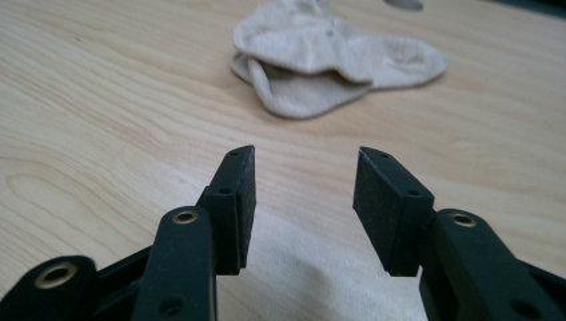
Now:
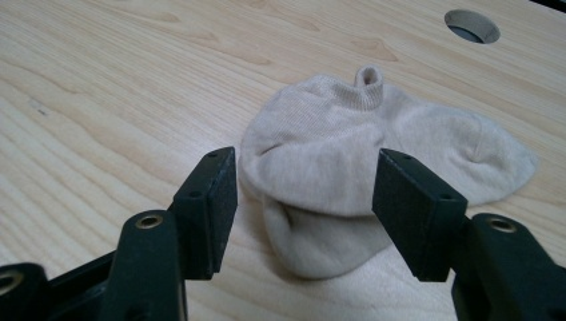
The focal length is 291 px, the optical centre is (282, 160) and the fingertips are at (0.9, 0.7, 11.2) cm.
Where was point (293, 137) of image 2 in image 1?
[267, 28]
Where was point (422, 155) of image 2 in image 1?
[365, 59]
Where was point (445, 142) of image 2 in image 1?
[382, 53]
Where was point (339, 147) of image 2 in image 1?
[301, 35]
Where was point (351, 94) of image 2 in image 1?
[307, 6]
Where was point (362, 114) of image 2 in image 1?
[316, 19]
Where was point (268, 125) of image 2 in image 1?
[250, 20]
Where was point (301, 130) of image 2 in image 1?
[274, 24]
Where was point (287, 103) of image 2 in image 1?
[264, 10]
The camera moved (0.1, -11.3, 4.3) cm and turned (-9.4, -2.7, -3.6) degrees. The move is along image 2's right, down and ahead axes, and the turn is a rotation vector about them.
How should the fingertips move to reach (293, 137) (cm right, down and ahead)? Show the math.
Match in image 1: (267, 28)
Lens distortion: small
Corrected for the turn = (267, 28) rotated by (9.4, 2.7, 3.6) degrees = (291, -35)
Shift in y = -35 - 137 = -172 px
Pixels from centre = -35 - 160 = -195 px
Depth = (focal length * move down - pixels from centre * move ahead) / shift = (291 * (-11.3) - (-195) * 4.3) / (-172) = (-3288.3 - (-838.5)) / (-172) = -2449.8 / (-172) = 14.2 cm
Right of the camera = (x - centre x) * depth / focal length = (293 - 282) * 14.2 / 291 = 0.5 cm
Down from the camera = (y - centre y) * depth / focal length = (137 - 160) * 14.2 / 291 = -1.1 cm
Offset = (right, down, depth) - fingertips = (0.5, -1.1, 14.2) - (0.9, 0.7, 11.2) = (-0.4, -1.8, 3.0) cm
Would the fingertips close on that exact spot? no
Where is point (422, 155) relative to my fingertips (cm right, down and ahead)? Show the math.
Match in image 1: (365, 59)
Lens distortion: small
Corrected for the turn = (365, 59) rotated by (9.4, 2.7, 3.6) degrees = (395, 6)
Shift in y = 6 - 155 = -149 px
Pixels from centre = 6 - 160 = -154 px
Depth = (focal length * move down - pixels from centre * move ahead) / shift = (291 * (-11.3) - (-154) * 4.3) / (-149) = (-3288.3 - (-662.2)) / (-149) = -2626.1 / (-149) = 17.6 cm
Right of the camera = (x - centre x) * depth / focal length = (422 - 282) * 17.6 / 291 = 8.5 cm
Down from the camera = (y - centre y) * depth / focal length = (155 - 160) * 17.6 / 291 = -0.3 cm
Offset = (right, down, depth) - fingertips = (8.5, -0.3, 17.6) - (0.9, 0.7, 11.2) = (7.6, -1.0, 6.4) cm
Would the fingertips close on that exact spot? no
